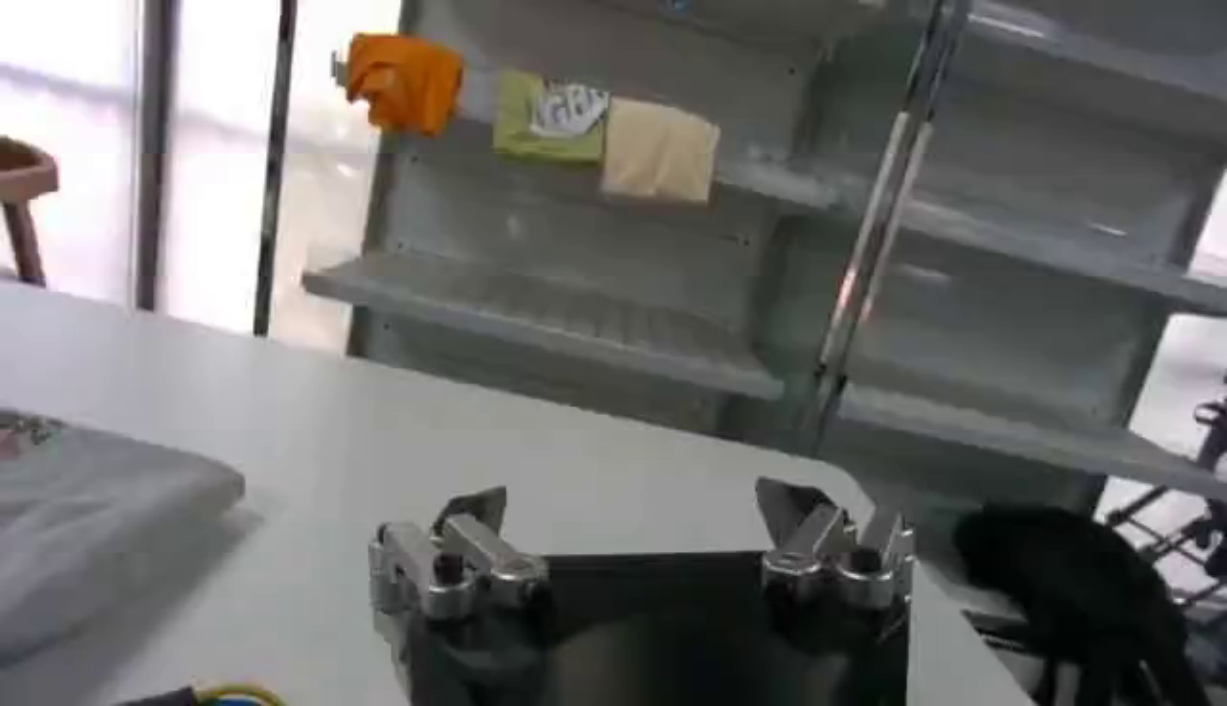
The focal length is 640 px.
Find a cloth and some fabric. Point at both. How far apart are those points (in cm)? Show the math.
Cloth: pixel (403, 71), depth: about 104.3 cm
Fabric: pixel (551, 112), depth: about 107.3 cm
Offset across the image: about 24.8 cm
Depth offset = 107.3 - 104.3 = 3.0 cm
Distance = sqrt(offset across the image^2 + depth offset^2) = sqrt(24.8^2 + 3.0^2) = 25.0 cm
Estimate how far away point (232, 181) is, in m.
1.694
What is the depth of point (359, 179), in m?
1.666
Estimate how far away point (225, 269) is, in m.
1.752
